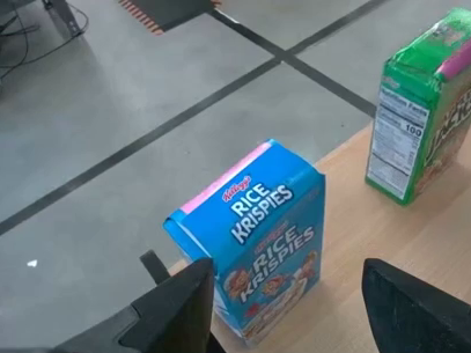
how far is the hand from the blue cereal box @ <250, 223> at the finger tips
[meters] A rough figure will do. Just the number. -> 0.06
